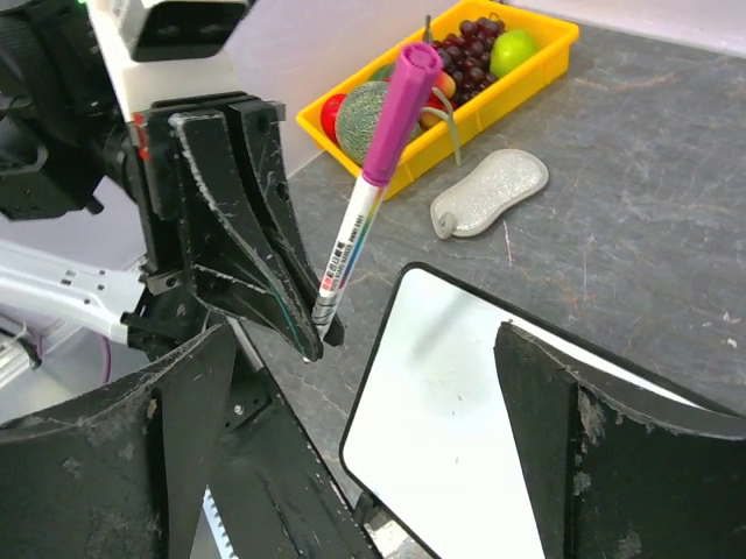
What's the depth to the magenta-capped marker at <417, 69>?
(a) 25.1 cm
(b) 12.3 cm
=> b
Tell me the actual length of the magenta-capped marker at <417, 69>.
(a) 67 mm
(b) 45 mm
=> b
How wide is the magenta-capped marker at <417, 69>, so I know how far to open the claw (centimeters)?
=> 1.1 cm.
